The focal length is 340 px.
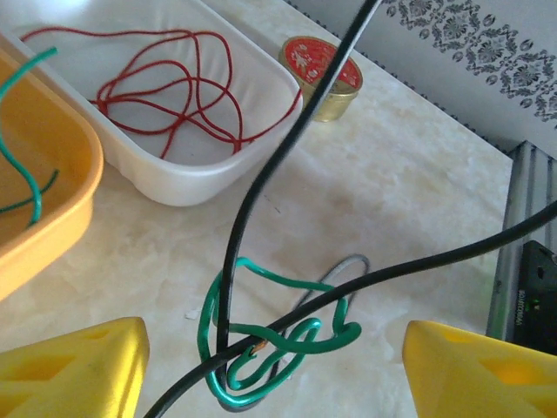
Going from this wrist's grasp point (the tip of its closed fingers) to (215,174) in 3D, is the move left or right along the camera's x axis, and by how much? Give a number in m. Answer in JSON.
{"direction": "left", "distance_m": 0.038}

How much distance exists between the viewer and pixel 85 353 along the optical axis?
7.1 centimetres

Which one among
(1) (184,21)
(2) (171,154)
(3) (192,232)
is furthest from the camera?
(1) (184,21)

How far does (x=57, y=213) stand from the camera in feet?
0.561

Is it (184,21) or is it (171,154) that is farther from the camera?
(184,21)

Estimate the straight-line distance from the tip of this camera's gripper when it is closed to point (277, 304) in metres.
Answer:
0.165

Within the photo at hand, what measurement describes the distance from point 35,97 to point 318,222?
227 millimetres

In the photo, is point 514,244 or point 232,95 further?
point 514,244

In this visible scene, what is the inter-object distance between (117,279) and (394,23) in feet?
1.714

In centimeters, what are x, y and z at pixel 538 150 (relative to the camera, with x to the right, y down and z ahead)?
(40.8, -9.5, 52.0)

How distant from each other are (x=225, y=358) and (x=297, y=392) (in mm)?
160

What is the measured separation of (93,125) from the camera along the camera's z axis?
0.694ft

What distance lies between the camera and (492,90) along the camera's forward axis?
19.76 inches

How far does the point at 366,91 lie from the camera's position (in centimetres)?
44.8

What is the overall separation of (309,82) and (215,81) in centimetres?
9.5

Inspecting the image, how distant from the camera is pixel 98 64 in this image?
0.315m

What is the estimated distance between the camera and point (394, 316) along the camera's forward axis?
282mm

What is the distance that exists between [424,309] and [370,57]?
0.433 metres

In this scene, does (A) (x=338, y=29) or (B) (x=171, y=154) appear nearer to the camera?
(B) (x=171, y=154)

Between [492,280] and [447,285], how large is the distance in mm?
61

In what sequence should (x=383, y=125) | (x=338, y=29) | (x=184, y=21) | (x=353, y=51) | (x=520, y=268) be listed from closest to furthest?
1. (x=184, y=21)
2. (x=520, y=268)
3. (x=383, y=125)
4. (x=353, y=51)
5. (x=338, y=29)

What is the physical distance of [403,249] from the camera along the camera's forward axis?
0.324m

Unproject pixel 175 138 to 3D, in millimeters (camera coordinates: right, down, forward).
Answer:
(-86, -65, 301)

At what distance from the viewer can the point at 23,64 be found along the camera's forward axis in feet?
0.652

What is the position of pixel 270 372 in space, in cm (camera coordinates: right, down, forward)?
(-0.2, 10.5, 22.4)

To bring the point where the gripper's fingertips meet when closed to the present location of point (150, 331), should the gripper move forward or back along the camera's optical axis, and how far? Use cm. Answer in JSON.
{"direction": "forward", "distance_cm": 12.4}

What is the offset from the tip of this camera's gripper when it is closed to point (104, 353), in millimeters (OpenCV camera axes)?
(-37, -4, -22)
